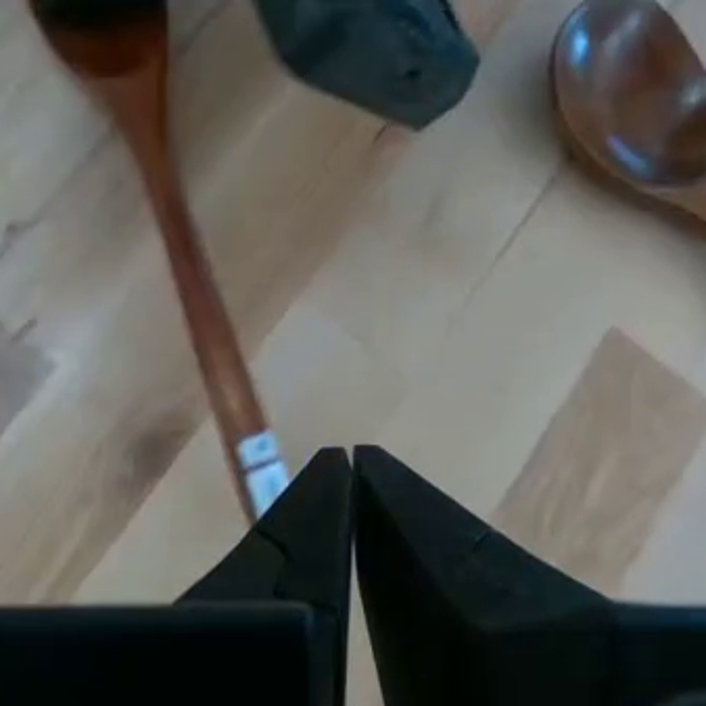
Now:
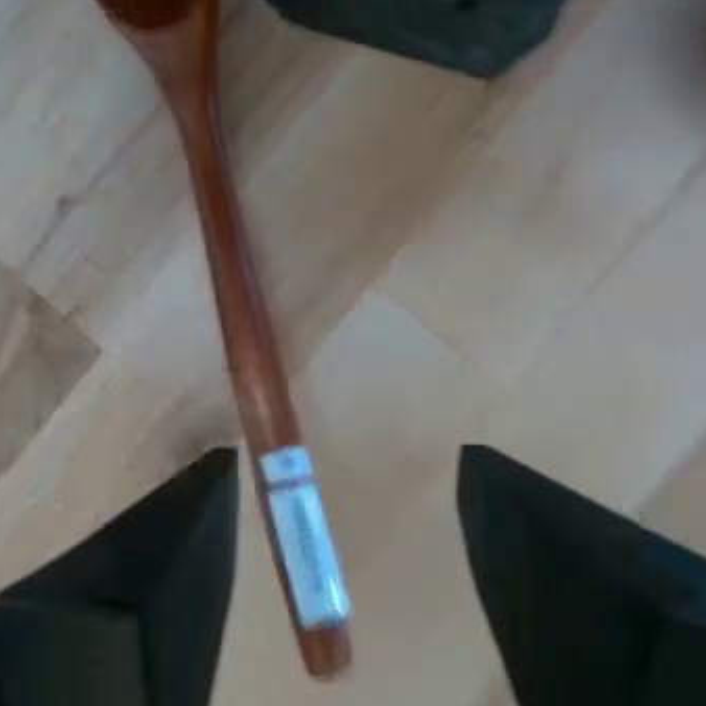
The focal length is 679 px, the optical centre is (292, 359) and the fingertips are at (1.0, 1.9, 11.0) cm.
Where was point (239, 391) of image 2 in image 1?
[210, 387]
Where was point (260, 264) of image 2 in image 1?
[212, 276]
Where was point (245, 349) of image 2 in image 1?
[213, 349]
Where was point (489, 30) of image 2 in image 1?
[426, 94]
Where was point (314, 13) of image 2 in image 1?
[315, 71]
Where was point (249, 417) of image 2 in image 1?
[221, 410]
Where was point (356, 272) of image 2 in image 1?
[288, 283]
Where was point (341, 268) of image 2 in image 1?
[273, 281]
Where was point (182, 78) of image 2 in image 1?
[139, 119]
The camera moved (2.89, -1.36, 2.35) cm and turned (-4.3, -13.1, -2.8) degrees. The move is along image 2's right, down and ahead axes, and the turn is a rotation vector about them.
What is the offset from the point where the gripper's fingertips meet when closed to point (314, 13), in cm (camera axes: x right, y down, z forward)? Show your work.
Match in image 1: (315, 71)
Lens distortion: small
Corrected for the turn = (315, 71) rotated by (4.3, 13.1, 2.8) degrees = (495, 2)
Shift in x = 495 - 314 = 181 px
Pixels from centre = 495 - 292 = 203 px
Depth = (focal length * move right - pixels from centre * move ahead) / shift = (679 * 2.89 - 203 * 2.35) / 181 = (1962.31 - 477.05) / 181 = 1485.26 / 181 = 8.2 cm
Right of the camera = (x - centre x) * depth / focal length = (314 - 292) * 8.2 / 679 = 0.3 cm
Down from the camera = (y - centre y) * depth / focal length = (13 - 359) * 8.2 / 679 = -4.2 cm
From the fingertips = (right, down, depth) - fingertips = (0.3, -4.2, 8.2) - (1.0, 1.9, 11.0) = (-0.7, -6.1, -2.8) cm
Between the fingers? no
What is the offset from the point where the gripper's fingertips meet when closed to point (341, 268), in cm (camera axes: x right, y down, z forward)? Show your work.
Match in image 1: (273, 281)
Lens distortion: small
Corrected for the turn = (273, 281) rotated by (4.3, 13.1, 2.8) degrees = (436, 229)
Shift in x = 436 - 341 = 95 px
Pixels from centre = 436 - 292 = 144 px
Depth = (focal length * move right - pixels from centre * move ahead) / shift = (679 * 2.89 - 144 * 2.35) / 95 = (1962.31 - 338.4) / 95 = 1623.91 / 95 = 17.1 cm
Right of the camera = (x - centre x) * depth / focal length = (341 - 292) * 17.1 / 679 = 1.2 cm
Down from the camera = (y - centre y) * depth / focal length = (268 - 359) * 17.1 / 679 = -2.3 cm
From the fingertips = (right, down, depth) - fingertips = (1.2, -2.3, 17.1) - (1.0, 1.9, 11.0) = (0.2, -4.2, 6.1) cm
Between the fingers? no
